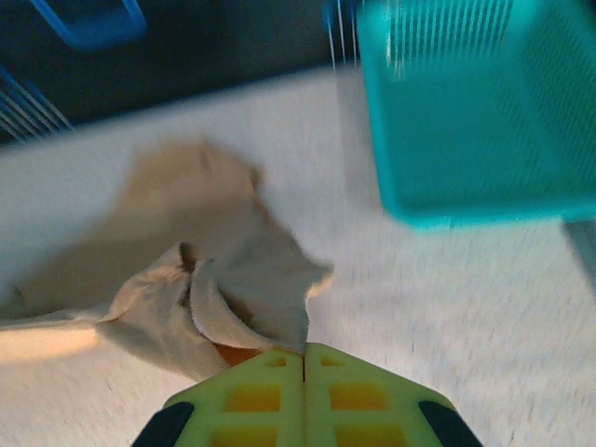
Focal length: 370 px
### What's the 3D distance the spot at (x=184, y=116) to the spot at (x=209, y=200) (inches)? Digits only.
7.6

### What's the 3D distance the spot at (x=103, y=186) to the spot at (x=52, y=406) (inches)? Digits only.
12.9

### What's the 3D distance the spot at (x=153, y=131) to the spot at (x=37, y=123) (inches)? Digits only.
9.0

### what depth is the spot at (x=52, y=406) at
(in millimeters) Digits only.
453

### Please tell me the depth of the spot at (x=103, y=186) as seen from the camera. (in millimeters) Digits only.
601

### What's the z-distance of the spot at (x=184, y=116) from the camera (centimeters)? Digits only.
63.6

